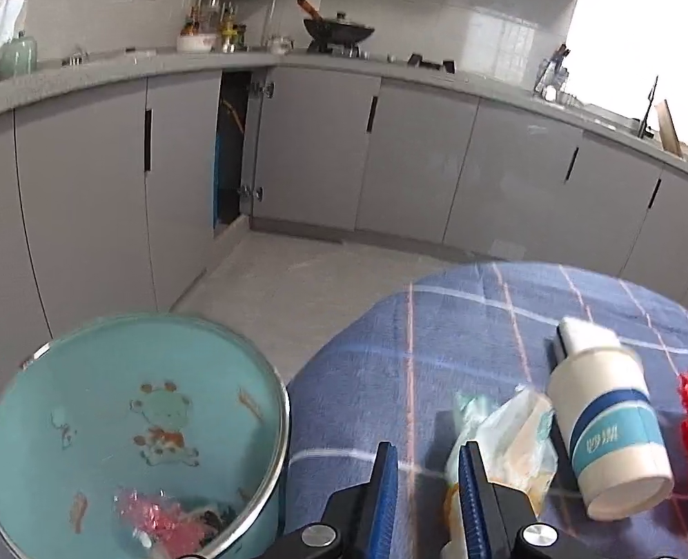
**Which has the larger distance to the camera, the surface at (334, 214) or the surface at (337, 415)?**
surface at (334, 214)

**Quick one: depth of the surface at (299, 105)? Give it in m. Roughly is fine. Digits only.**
1.6

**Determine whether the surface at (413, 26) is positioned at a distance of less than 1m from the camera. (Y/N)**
N

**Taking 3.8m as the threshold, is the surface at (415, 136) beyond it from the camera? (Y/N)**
N

